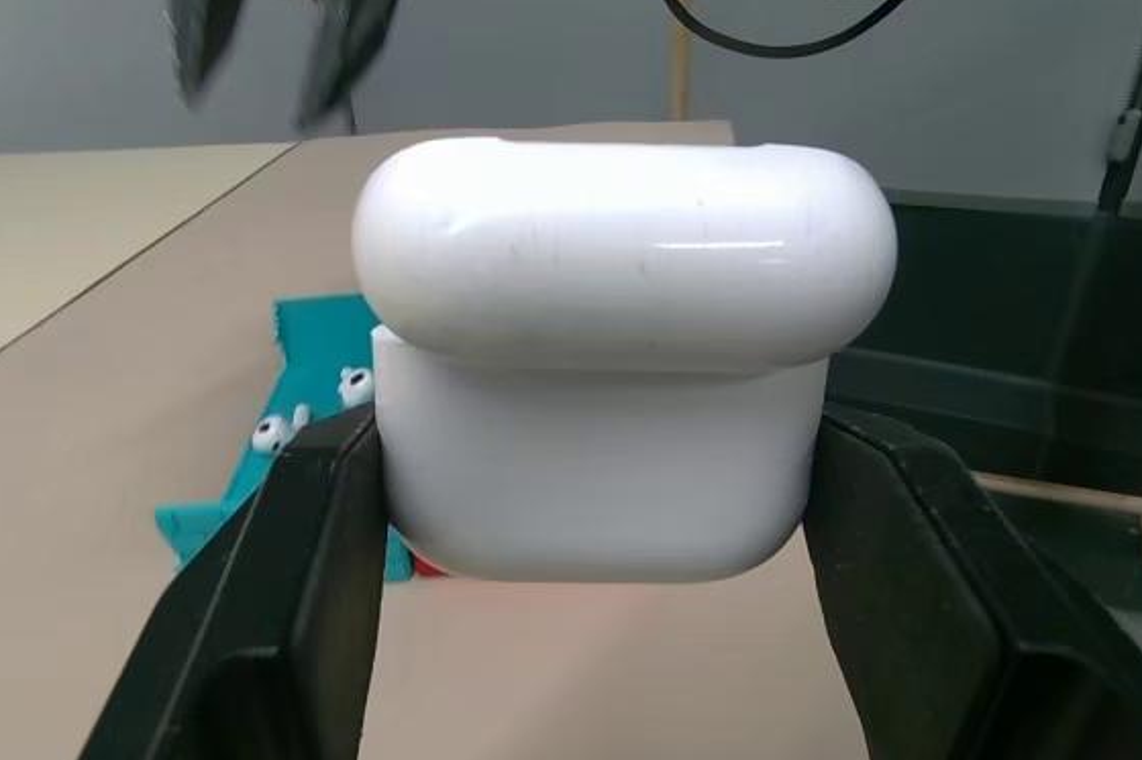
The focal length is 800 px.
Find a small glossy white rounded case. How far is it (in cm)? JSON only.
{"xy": [616, 318], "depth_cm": 7.0}
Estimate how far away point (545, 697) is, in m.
0.198
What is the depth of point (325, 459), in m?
0.080
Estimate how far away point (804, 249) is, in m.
0.068
